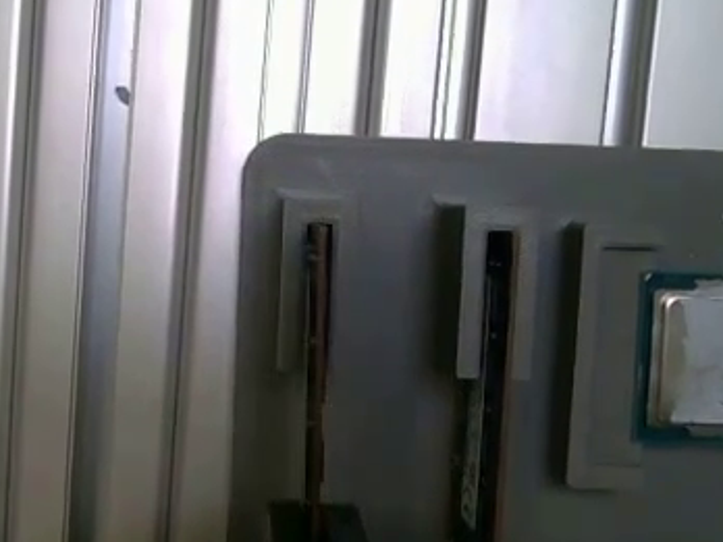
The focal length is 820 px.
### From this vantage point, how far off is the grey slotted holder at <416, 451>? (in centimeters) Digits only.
19.0

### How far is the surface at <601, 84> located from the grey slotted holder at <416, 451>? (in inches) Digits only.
3.7

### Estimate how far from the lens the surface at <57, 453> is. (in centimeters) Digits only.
18.7

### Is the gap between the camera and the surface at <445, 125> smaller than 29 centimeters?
Yes

